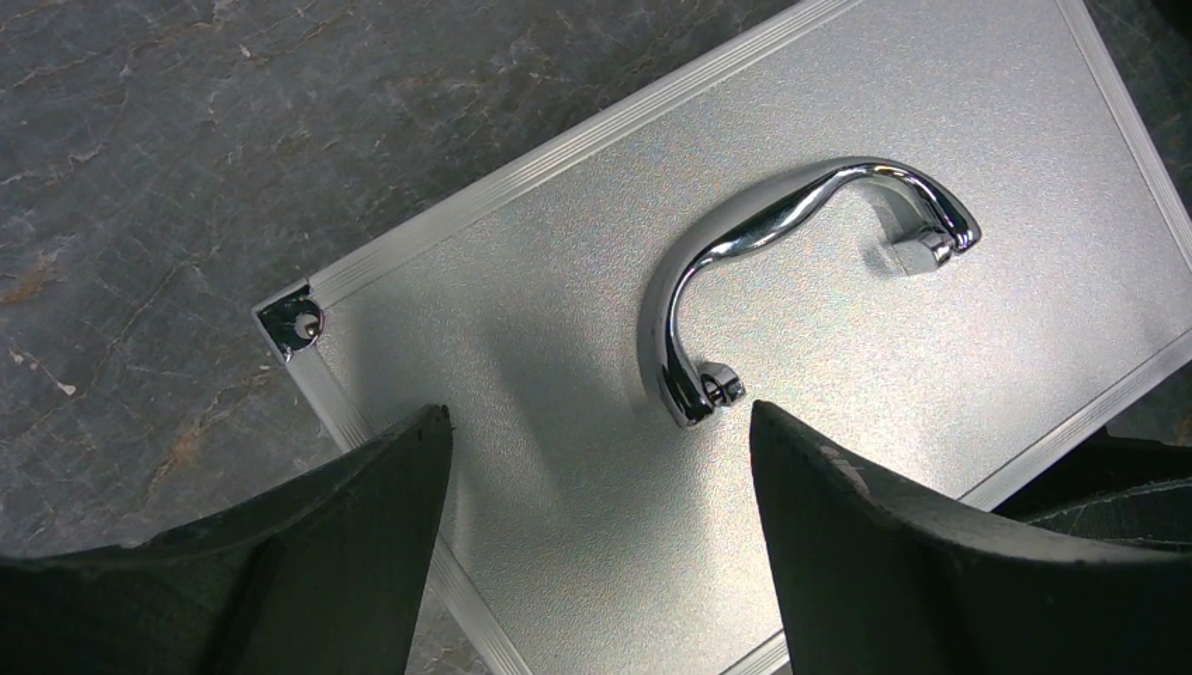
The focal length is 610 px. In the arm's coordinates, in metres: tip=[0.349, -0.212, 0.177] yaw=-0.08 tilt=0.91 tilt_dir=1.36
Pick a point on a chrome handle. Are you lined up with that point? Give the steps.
Chrome handle: pixel (702, 390)
Spot straight below the gripper: (592, 411)
Gap right in the image: about 0.028 m
Gap up in the image: about 0.006 m
Image right, in the arm's axes = (cos(yaw), sin(yaw)) = (cos(-0.08), sin(-0.08)) = (0.997, -0.080)
Image up, in the arm's axes = (-sin(yaw), cos(yaw)) = (0.080, 0.997)
Move = gap right * image right + gap up * image up = 0.028 * (0.997, -0.080) + 0.006 * (0.080, 0.997) = (0.028, 0.004) m
Target = tip + move = (0.349, -0.212) + (0.028, 0.004) = (0.377, -0.208) m
Length of the move = sqrt(0.028^2 + 0.004^2) = 0.028 m
Lined up (within 0.02 m)? 0.028 >= 0.02, so no
